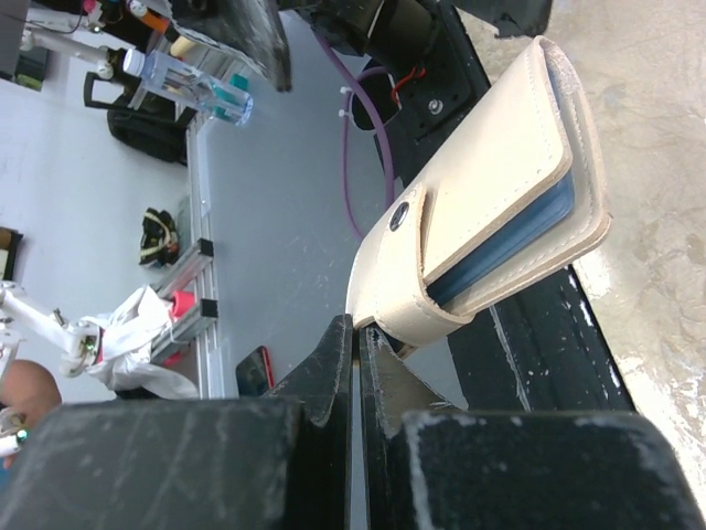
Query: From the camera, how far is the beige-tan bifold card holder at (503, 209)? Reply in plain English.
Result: The depth at the beige-tan bifold card holder at (503, 209) is 3.5 inches.
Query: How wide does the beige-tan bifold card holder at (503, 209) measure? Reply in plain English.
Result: The width of the beige-tan bifold card holder at (503, 209) is 2.9 inches.
